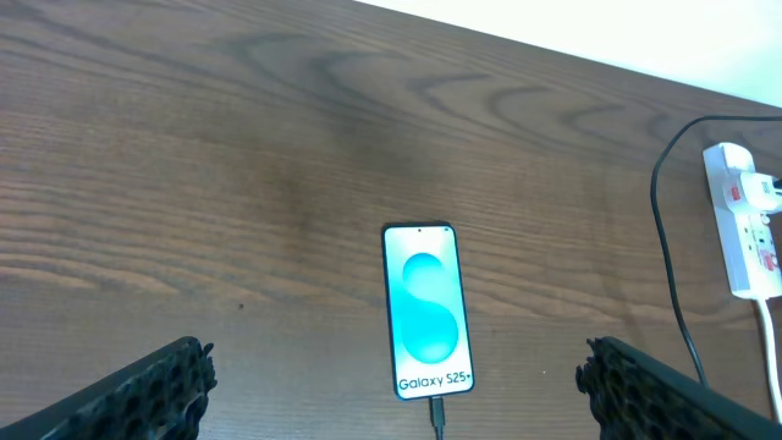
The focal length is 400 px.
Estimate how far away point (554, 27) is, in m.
0.493
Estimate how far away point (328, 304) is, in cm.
35.6
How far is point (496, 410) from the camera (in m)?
0.370
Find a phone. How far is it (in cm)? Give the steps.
Location: (424, 293)
Edge pixels: (417, 223), (436, 394)
Size in the image = sqrt((436 - 417)^2 + (394 - 223)^2) = 172 px
Real size ≈ 15.7 cm
Depth = focal length * real size / size in the image = 400 * 15.7 / 172 = 36.5 cm
